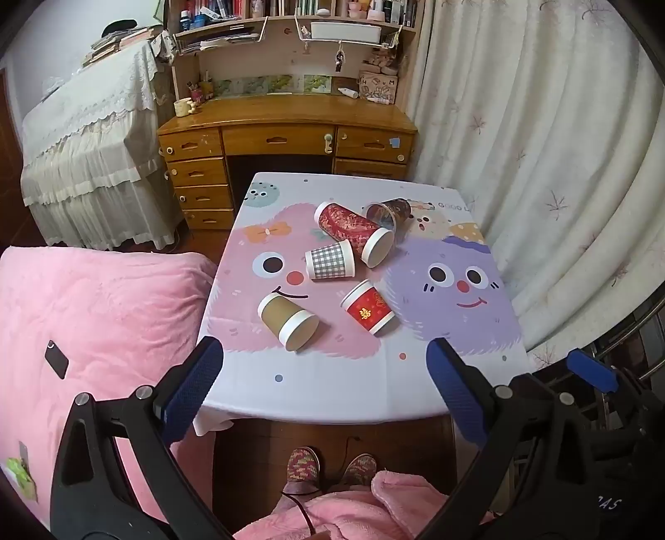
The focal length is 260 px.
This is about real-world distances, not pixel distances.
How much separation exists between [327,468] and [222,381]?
0.86m

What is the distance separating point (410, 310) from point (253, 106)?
1638 mm

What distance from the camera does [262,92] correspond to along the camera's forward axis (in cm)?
171.1

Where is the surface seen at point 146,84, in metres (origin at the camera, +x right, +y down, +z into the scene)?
(-1.160, -1.170, 1.015)

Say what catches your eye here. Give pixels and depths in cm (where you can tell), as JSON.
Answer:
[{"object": "tan cup", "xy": [287, 321], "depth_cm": 43.7}, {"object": "curtain", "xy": [540, 166]}, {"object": "phone", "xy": [57, 360]}, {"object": "pink blanket", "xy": [92, 324]}, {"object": "large red patterned cup", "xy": [353, 233], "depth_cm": 57.6}, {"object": "cartoon tablecloth", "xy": [416, 386], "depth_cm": 44.4}]

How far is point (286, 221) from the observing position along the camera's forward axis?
71.7cm

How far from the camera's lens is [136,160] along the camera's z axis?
1.25 m

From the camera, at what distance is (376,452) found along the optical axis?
93.4 centimetres

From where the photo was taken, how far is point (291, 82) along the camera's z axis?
1657mm

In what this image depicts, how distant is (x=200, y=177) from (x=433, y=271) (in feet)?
5.05

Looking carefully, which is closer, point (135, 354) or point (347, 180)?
point (135, 354)

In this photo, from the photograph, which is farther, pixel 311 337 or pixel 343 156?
pixel 343 156

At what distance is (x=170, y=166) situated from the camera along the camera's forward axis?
1.41 metres

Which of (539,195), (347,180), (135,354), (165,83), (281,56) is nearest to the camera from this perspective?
(539,195)

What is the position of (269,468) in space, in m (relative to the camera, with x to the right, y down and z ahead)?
(-0.257, 0.916, 0.861)

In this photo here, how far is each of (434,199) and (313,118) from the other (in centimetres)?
83.6

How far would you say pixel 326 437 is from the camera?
38.62 inches

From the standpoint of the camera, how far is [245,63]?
4.913 feet
